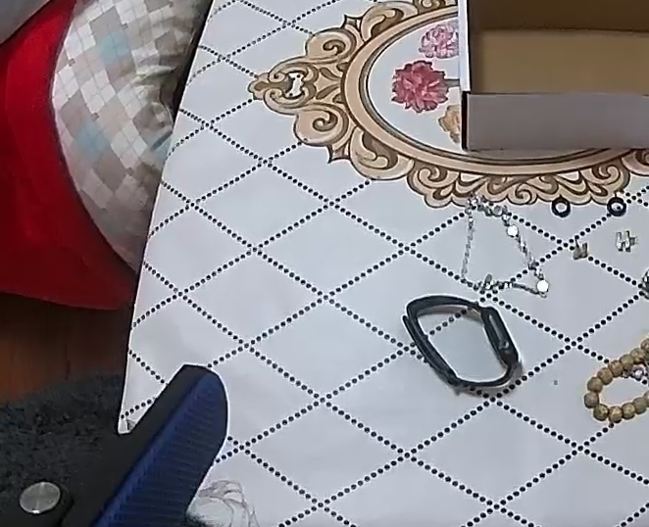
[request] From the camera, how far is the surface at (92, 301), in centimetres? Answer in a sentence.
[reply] I'd estimate 67.0 cm.
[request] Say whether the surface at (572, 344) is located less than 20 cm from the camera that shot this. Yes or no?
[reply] No
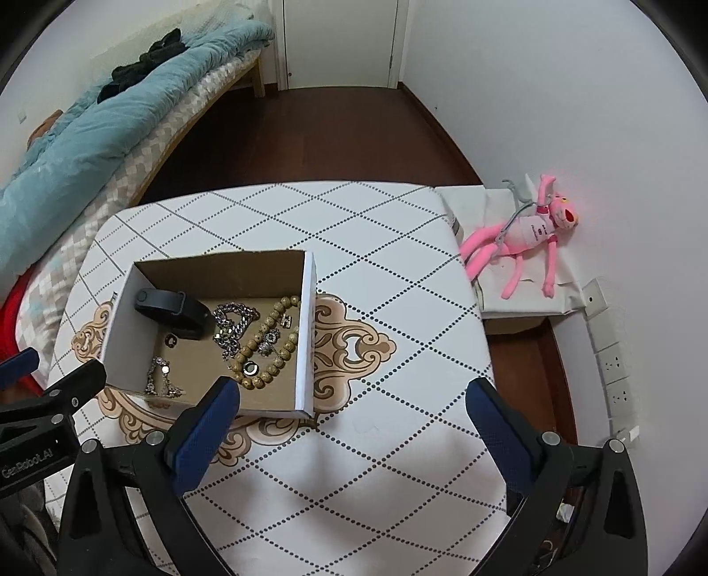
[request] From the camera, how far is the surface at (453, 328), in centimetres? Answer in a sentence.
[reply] I'd estimate 25.6 cm.
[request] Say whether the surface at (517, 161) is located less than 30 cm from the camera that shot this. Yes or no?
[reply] No
